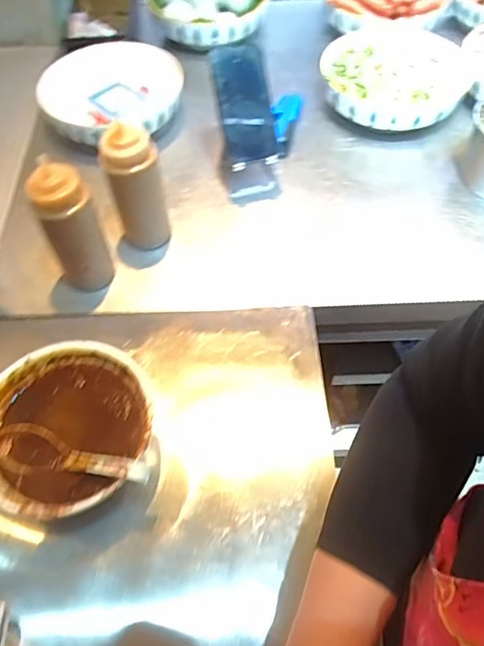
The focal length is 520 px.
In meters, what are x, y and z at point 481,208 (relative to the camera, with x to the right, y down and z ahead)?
(0.343, -0.163, 0.741)

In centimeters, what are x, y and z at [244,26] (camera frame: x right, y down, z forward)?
(0.4, -53.6, 93.7)

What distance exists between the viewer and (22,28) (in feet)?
3.169

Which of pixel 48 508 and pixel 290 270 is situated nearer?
pixel 48 508

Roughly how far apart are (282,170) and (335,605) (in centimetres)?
63.2

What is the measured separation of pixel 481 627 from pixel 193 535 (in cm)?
36.0

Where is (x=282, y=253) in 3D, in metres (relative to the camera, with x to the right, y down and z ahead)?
(0.061, -0.103, 0.769)

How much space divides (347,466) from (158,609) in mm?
270

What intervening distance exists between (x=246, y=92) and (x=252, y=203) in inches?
5.95

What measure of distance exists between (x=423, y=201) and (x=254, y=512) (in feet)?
1.674

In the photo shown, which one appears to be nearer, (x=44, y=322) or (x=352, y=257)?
(x=44, y=322)

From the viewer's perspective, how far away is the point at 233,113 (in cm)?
69.6

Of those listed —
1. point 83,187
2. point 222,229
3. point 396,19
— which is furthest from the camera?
point 396,19

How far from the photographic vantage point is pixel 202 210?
0.754 meters

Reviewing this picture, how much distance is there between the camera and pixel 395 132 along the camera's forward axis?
32.05 inches

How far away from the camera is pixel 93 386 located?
21.83 inches

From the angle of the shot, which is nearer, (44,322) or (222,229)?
(44,322)

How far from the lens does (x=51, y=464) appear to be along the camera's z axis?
517 millimetres

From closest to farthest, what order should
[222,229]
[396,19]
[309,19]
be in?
1. [222,229]
2. [396,19]
3. [309,19]

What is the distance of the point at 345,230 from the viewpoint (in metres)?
0.765

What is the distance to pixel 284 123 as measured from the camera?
0.809m

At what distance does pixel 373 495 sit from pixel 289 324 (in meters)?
0.333

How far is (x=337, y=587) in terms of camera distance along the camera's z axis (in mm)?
299
